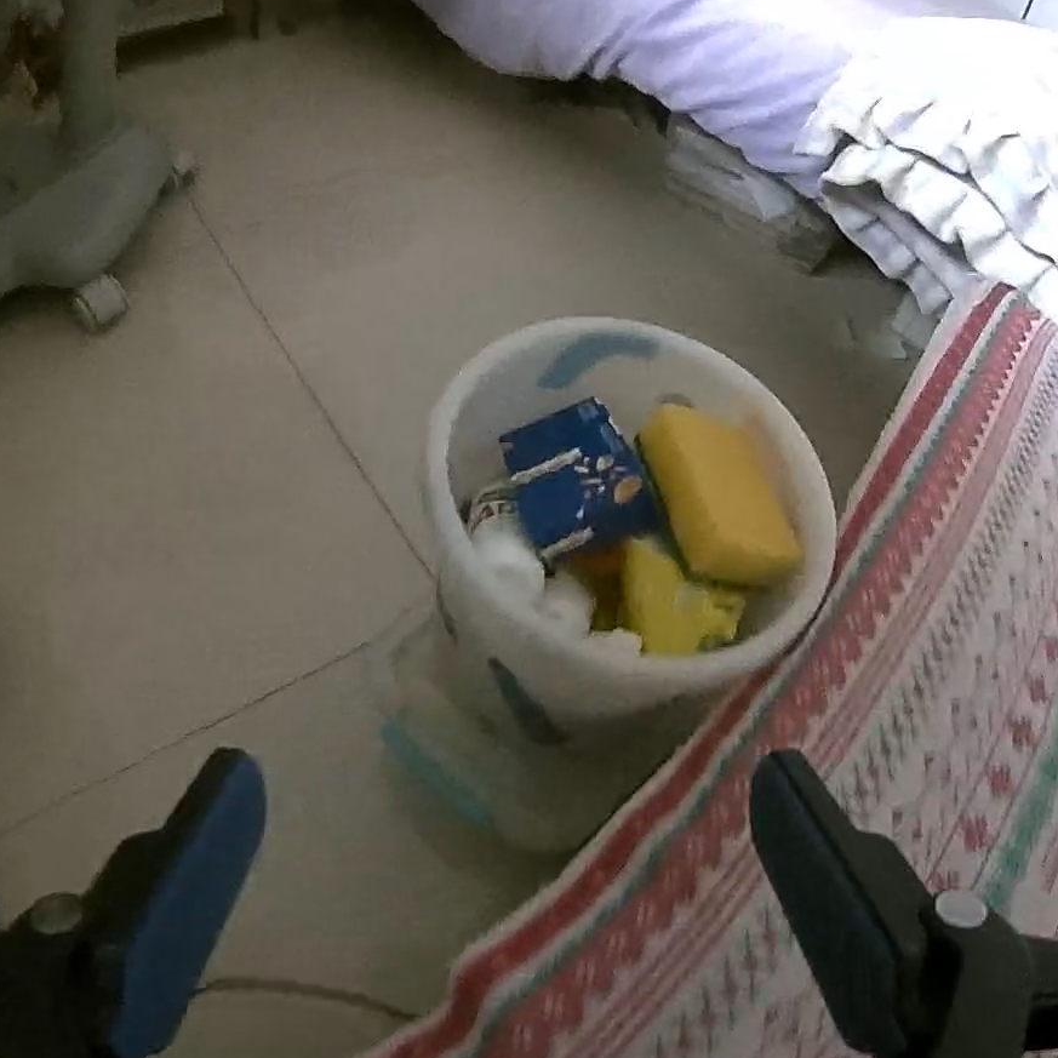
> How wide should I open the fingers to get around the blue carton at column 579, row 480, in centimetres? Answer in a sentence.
In reality, the blue carton at column 579, row 480 is 6.0 centimetres wide.
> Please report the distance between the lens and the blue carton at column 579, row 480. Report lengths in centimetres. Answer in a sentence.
The blue carton at column 579, row 480 sits 33.6 centimetres from the camera.
